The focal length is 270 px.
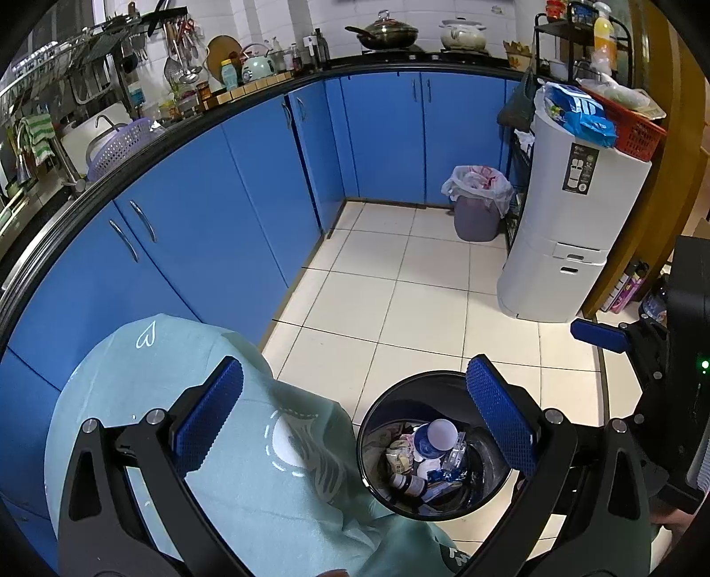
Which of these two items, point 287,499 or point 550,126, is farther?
point 550,126

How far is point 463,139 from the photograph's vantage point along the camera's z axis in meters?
1.054

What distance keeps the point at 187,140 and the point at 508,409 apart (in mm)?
738

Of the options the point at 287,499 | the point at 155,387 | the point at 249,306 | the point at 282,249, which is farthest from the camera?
the point at 282,249

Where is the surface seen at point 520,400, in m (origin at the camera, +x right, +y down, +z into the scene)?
(0.056, 0.038, 0.073)

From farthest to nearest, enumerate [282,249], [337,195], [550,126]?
[337,195], [282,249], [550,126]

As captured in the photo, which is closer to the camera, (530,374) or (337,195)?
(530,374)

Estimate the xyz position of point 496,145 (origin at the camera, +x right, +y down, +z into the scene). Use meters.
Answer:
(0.654, -0.643, 1.018)

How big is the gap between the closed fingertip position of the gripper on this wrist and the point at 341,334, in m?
0.858

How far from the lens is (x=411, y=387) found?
0.386 meters

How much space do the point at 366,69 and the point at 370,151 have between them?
43.6 cm

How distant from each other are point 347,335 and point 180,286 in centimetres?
58.9

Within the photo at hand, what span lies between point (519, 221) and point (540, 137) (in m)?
0.375

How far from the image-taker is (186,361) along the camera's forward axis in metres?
0.274

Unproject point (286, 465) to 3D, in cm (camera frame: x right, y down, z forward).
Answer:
(-5.7, 15.1, 18.8)

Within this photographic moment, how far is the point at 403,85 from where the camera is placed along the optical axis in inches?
37.28

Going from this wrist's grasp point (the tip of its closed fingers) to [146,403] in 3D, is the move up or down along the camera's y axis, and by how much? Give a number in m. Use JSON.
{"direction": "down", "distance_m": 0.108}

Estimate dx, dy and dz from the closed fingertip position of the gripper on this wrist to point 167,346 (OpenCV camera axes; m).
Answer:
(-0.245, 0.045, 0.163)

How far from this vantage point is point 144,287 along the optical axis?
1.566ft

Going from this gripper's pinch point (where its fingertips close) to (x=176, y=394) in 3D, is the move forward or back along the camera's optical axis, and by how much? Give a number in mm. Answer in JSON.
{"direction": "forward", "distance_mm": 114}

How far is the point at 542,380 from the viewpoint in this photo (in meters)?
0.720

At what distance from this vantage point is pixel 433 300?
102.2 cm

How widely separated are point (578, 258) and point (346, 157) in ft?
3.850

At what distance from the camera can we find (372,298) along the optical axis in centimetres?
107.0

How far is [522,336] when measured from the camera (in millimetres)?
848

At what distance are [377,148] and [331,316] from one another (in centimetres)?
84.6

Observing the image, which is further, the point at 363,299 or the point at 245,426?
the point at 363,299
